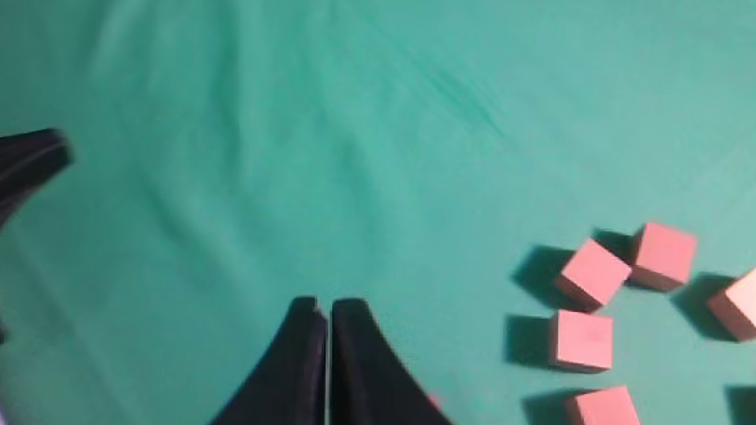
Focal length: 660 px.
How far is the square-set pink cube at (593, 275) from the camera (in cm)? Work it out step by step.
Physical span ≈ 3.5 cm
Opposite edges: (576, 299), (610, 253)
Span in the image = √((610 − 576)² + (299 − 253)²) = 57 px
Depth = focal length × physical span ÷ span in the image = 660 × 3.5 ÷ 57 = 40.5 cm
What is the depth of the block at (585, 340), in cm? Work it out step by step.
Physical span ≈ 3.5 cm
Opposite edges: (550, 340), (612, 340)
Span in the image = 612 − 550 = 62 px
Depth = focal length × physical span ÷ span in the image = 660 × 3.5 ÷ 62 = 37.3 cm
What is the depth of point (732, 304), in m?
0.396
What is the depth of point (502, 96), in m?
0.488
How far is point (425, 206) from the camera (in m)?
0.458
